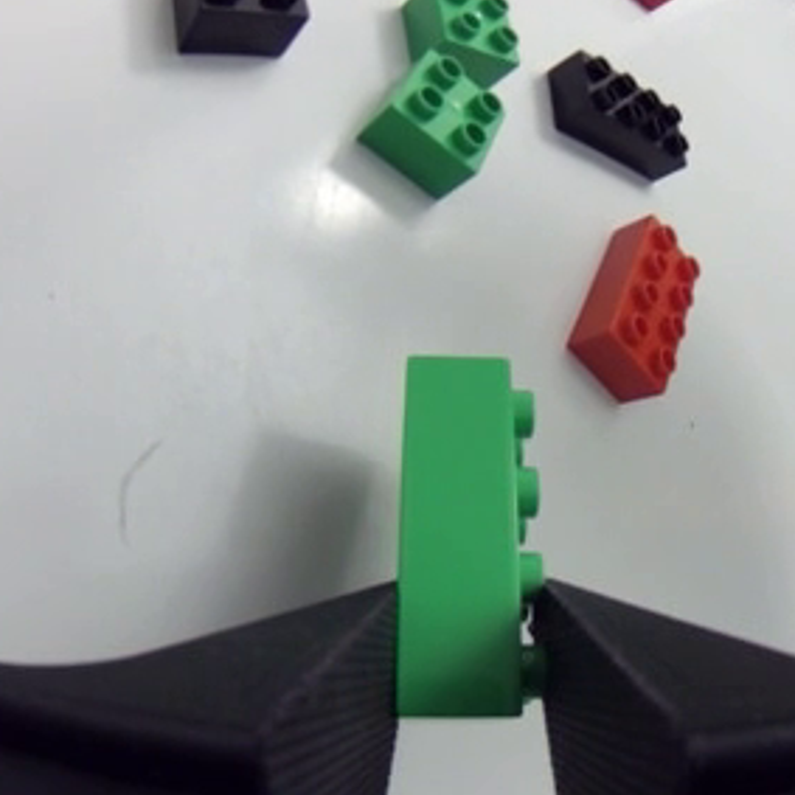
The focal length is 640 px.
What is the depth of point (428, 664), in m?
0.099
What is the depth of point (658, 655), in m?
0.065
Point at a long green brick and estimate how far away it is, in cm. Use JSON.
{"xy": [470, 580], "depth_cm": 10.4}
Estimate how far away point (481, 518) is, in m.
0.108
